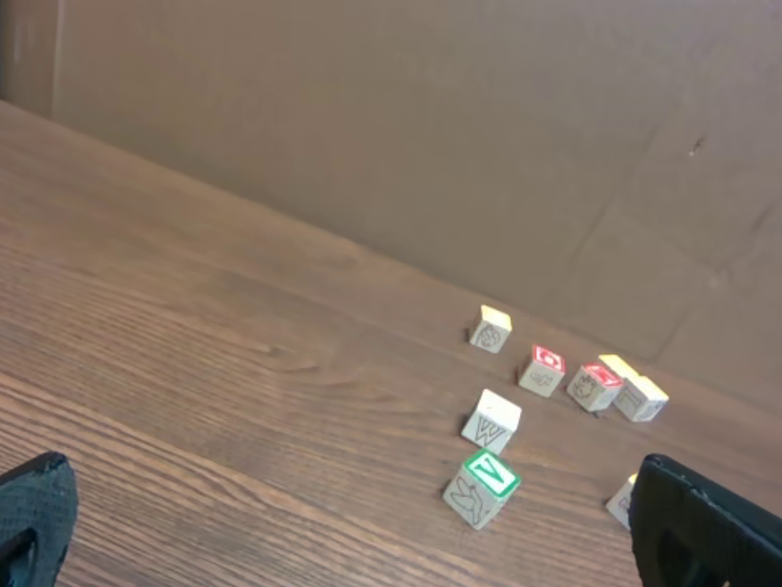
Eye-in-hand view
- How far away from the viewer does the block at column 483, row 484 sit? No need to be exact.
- 31 cm.
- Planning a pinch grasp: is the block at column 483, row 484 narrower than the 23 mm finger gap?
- No.
